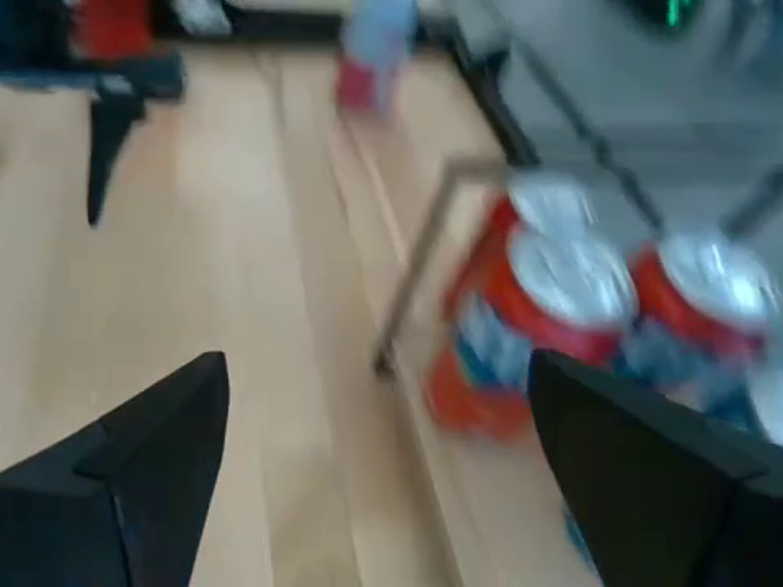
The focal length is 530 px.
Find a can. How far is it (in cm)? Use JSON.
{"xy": [552, 300], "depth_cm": 21.0}
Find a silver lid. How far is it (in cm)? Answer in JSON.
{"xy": [571, 269], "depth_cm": 22.1}
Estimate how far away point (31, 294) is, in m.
0.364
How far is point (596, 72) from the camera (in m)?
2.409
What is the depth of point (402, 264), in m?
0.430
